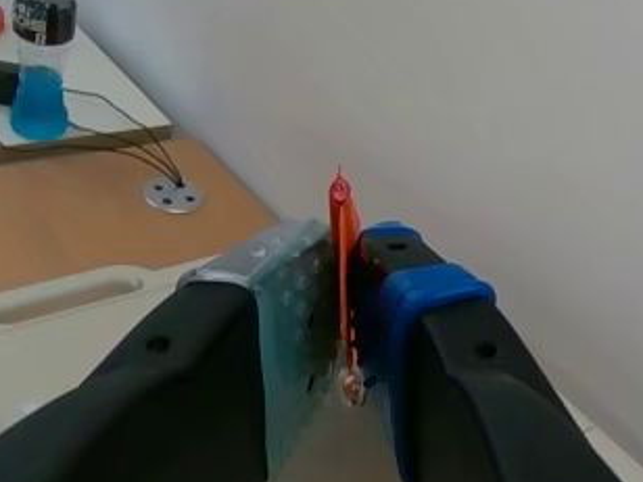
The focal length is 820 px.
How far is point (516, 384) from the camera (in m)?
0.083
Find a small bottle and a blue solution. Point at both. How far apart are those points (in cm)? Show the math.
Small bottle: pixel (44, 5), depth ~ 93.7 cm
Blue solution: pixel (40, 119), depth ~ 103.7 cm
Difference in the image plane ~ 12.9 cm
Depth difference = 103.7 - 93.7 = 10.0 cm
Straight-line distance = sqrt(difference in the image plane**2 + depth difference**2) = sqrt(12.9**2 + 10.0**2) = 16.3 cm
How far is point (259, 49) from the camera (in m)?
1.014
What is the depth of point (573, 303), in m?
0.765
